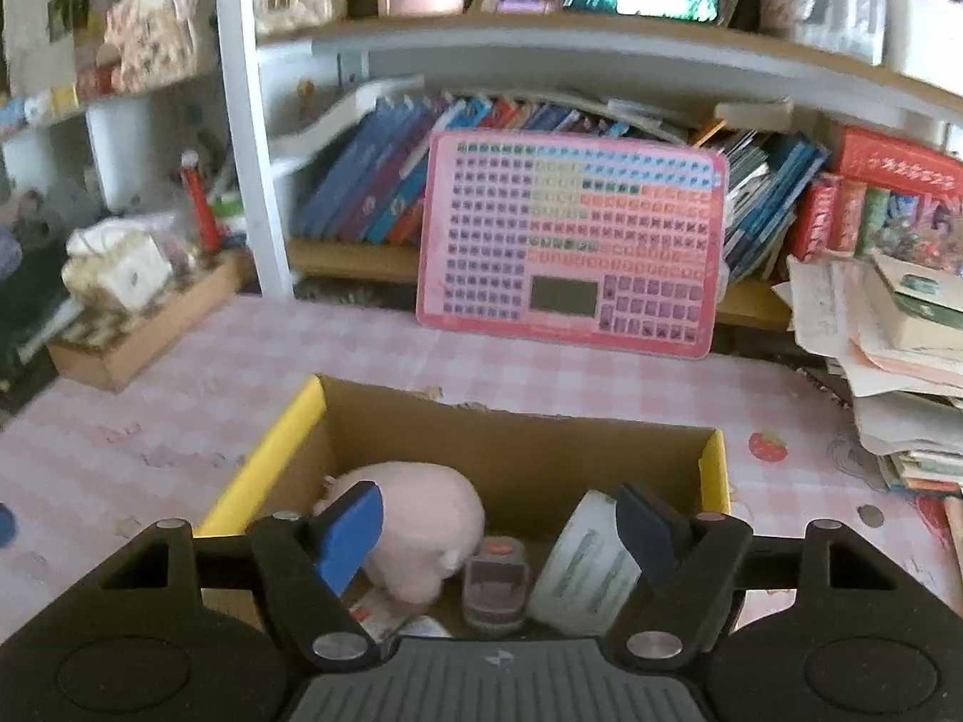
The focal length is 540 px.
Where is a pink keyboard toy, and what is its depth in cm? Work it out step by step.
Pixel: (572, 253)
Edges: (565, 341), (584, 136)
Apparent span = sqrt((584 - 565)^2 + (341 - 136)^2) = 206 px
True span: about 21.6 cm
Depth = focal length * true span / apparent span = 540 * 21.6 / 206 = 56.6 cm
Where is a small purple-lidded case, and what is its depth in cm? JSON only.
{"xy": [493, 578], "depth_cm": 28.0}
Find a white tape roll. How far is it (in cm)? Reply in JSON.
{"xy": [586, 567], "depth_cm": 24.7}
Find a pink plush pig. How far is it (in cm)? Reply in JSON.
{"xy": [415, 525], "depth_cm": 27.2}
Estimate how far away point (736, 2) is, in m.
0.400
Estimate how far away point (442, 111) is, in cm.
56.5
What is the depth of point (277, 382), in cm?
50.4
